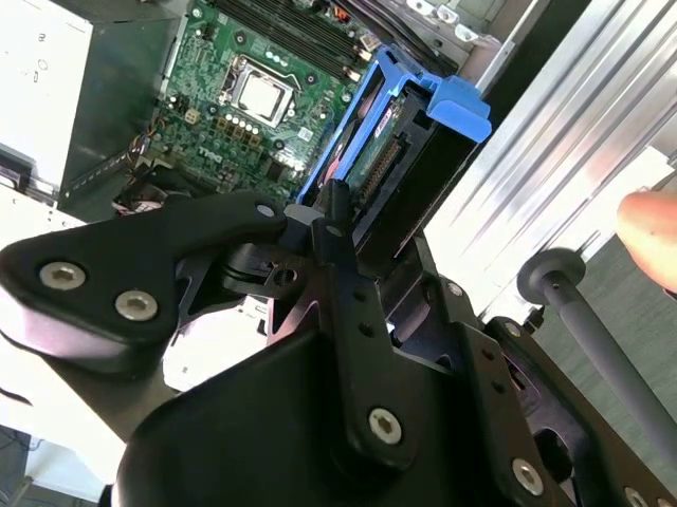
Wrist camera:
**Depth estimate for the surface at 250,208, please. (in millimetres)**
The camera is 110 mm from the surface at 250,208.

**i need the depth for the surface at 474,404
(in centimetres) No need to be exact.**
The surface at 474,404 sits about 8 cm away.

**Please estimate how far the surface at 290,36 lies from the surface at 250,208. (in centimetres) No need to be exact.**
Roughly 33 cm.

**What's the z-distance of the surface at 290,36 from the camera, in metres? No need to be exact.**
Its depth is about 0.38 m.

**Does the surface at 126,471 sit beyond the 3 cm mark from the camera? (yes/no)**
yes

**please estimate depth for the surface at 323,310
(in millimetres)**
I'd say 88 mm.

